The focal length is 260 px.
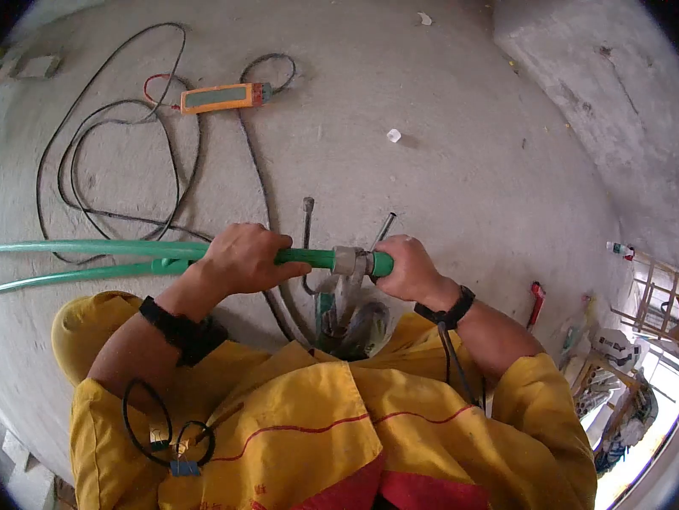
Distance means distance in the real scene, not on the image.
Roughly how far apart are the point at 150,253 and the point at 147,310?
0.297 metres

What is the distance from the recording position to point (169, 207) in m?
0.474

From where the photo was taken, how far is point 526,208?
0.706 m

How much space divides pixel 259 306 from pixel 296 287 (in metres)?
0.099

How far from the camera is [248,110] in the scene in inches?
18.88

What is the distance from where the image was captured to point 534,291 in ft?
2.532

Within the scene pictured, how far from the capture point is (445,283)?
0.350 m

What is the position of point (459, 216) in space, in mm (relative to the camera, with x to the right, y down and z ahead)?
(326, -107, 655)

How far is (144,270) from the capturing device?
18.53 inches

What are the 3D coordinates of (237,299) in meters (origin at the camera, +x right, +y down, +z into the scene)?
(-0.232, 0.102, 0.561)

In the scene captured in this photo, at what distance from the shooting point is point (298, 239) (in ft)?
1.839

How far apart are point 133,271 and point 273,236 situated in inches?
16.70

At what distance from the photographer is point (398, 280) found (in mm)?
350

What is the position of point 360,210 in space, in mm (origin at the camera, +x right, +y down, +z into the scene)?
(48, -100, 582)

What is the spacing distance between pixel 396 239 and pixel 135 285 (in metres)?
0.584

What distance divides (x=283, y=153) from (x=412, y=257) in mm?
353

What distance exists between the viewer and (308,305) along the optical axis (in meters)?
0.588
